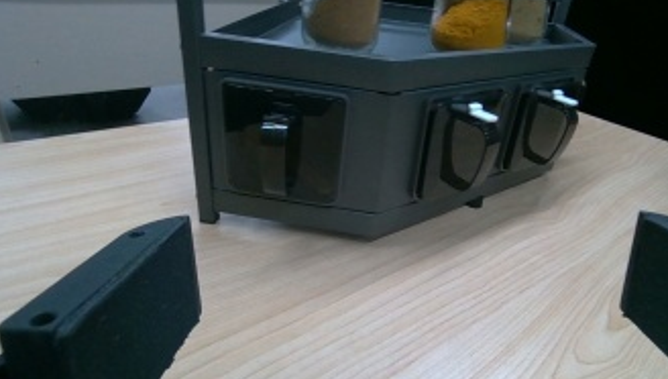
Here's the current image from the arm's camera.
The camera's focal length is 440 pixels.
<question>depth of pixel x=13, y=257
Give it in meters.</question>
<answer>about 0.344 m</answer>
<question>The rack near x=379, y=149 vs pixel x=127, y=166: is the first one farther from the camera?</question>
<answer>no</answer>
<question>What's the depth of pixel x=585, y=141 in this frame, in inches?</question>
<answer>about 26.5 in</answer>
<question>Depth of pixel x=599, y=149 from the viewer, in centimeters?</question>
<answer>about 64.6 cm</answer>
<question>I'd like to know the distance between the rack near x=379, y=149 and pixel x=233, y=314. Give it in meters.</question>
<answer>about 0.160 m</answer>
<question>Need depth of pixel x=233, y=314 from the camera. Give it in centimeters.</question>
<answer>about 30.3 cm</answer>
